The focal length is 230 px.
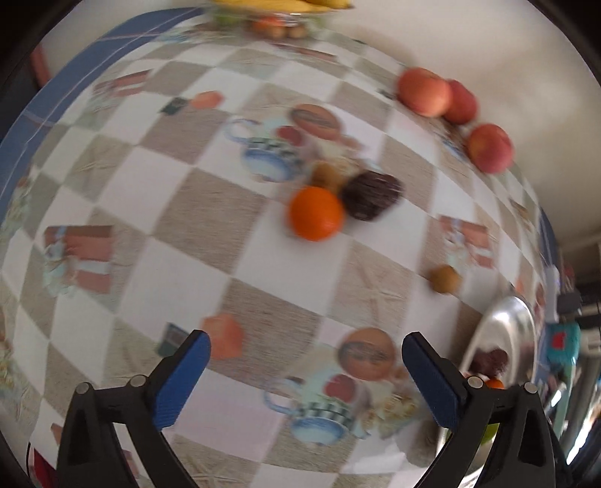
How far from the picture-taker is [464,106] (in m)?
0.208

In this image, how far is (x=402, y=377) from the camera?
157 mm

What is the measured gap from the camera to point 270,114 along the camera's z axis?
0.168 meters

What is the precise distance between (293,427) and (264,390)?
0.035 meters

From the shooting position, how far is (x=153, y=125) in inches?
5.55

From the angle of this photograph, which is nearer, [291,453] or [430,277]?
[291,453]

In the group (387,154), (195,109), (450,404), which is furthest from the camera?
(387,154)

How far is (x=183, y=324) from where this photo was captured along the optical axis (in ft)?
0.413

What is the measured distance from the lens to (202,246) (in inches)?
5.45

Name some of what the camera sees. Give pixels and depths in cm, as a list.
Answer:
- loose orange [316, 213]: 13.3 cm

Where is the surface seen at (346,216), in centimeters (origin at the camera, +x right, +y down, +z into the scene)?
(3.1, -3.6, 16.8)

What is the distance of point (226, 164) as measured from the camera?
152 mm

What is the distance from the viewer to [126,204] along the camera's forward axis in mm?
128

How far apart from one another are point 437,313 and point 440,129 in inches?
9.61

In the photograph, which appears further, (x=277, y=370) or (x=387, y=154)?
(x=387, y=154)

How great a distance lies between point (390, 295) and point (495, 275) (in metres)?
0.165

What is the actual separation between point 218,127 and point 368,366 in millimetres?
220

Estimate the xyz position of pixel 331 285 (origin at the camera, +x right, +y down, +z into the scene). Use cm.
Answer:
(1.9, 1.5, 15.6)
